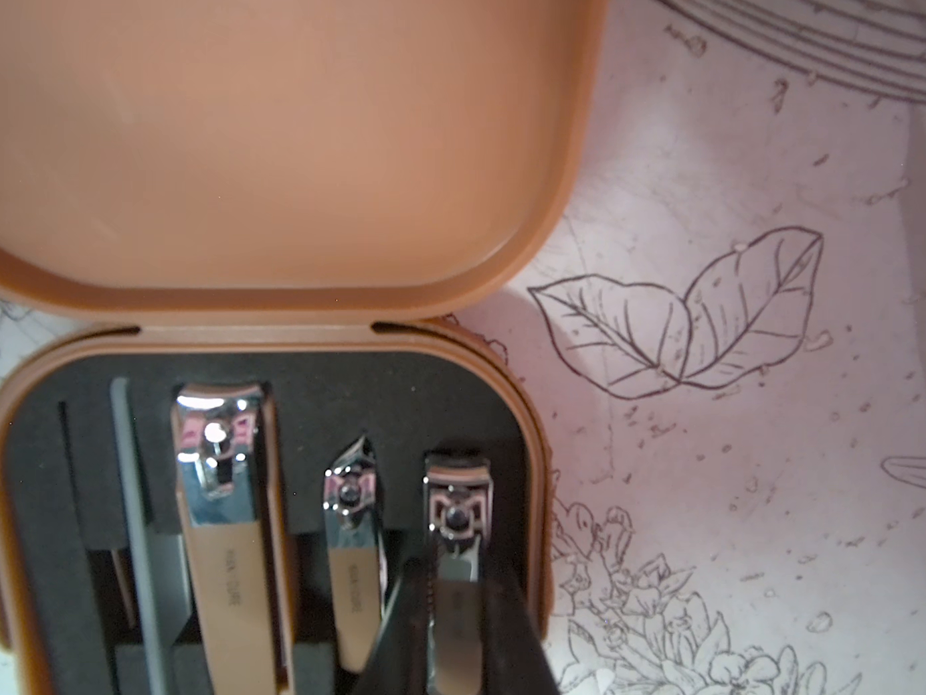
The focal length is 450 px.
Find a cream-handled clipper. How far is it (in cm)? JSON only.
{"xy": [217, 412], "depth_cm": 8.6}
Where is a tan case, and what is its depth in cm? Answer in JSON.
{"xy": [96, 108], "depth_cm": 7.4}
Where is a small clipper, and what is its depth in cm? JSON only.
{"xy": [457, 477], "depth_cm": 9.0}
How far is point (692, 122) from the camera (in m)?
0.096
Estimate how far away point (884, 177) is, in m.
0.099
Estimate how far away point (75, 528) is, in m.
0.087
